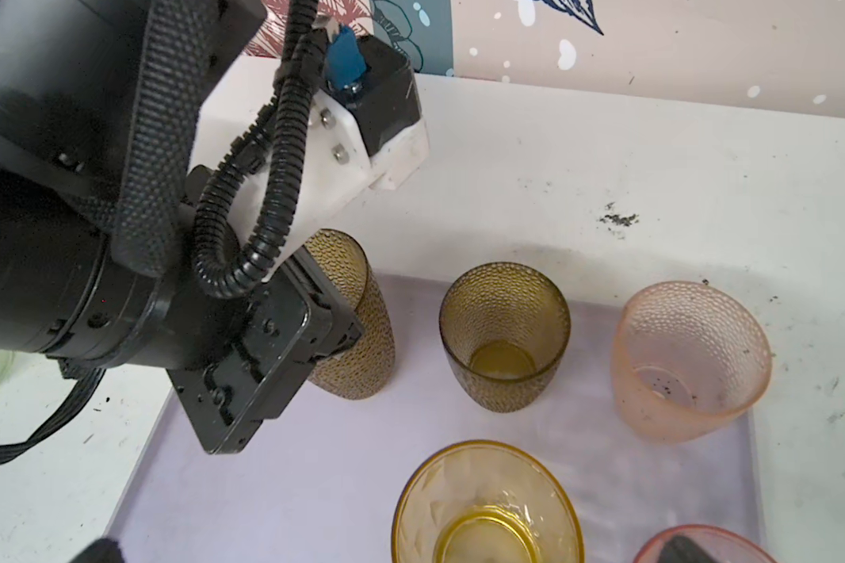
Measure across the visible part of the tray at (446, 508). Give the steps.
True size ≈ 39.2 cm
Opposite edges: (121, 503), (757, 514)
Size in pixels = √((757 − 121)² + (514 − 503)²) = 636 px
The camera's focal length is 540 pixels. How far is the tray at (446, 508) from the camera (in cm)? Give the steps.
Depth = focal length × true size / size in pixels = 540 × 39.2 / 636 = 33.3 cm
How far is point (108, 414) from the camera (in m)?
0.405
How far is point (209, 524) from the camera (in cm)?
34.6
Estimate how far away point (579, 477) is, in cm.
32.8
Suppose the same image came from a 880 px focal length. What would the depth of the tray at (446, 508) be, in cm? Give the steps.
Depth = focal length × true size / size in pixels = 880 × 39.2 / 636 = 54.2 cm
